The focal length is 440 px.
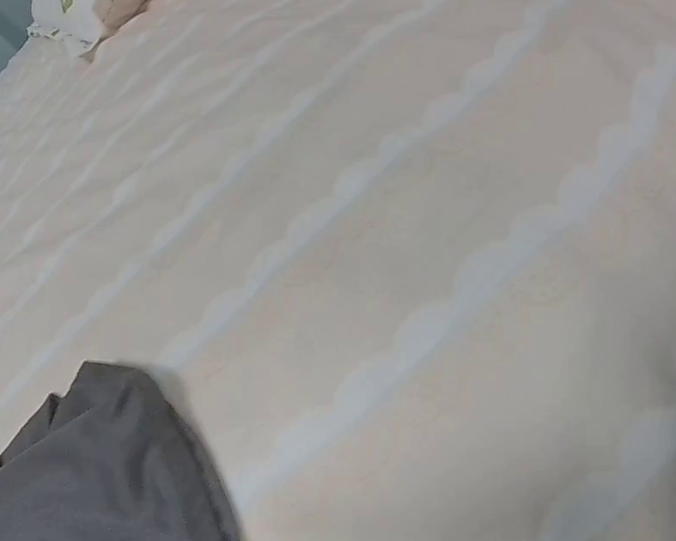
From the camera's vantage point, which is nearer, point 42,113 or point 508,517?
point 508,517

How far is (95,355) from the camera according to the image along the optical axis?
222 millimetres

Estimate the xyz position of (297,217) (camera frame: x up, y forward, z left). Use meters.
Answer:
(0.025, 0.222, 0.019)

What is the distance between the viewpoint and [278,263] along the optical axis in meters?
0.211

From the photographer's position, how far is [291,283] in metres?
0.201

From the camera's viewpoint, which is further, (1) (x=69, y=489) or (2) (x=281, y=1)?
(2) (x=281, y=1)

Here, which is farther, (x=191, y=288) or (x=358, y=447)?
(x=191, y=288)

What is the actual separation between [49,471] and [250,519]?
105 mm

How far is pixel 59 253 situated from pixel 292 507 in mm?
262

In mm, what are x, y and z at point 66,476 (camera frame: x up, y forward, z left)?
(-92, 160, 118)

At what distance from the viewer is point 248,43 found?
34.4cm

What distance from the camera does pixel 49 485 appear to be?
158 mm

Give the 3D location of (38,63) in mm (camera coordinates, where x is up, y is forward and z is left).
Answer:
(417, 680, 498)

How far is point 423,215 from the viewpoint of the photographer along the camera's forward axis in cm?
19.8

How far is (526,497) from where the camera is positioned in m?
0.126

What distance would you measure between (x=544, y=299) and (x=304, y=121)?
0.162m

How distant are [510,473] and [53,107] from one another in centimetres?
59.4

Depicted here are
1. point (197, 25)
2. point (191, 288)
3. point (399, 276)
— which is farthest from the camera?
point (197, 25)

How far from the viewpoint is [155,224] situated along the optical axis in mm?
264

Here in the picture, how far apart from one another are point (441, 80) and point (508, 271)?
11.9 cm

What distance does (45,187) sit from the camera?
1.205 ft

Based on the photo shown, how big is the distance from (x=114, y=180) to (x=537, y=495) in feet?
1.057

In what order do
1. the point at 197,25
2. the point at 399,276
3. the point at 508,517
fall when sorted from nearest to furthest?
the point at 508,517 < the point at 399,276 < the point at 197,25
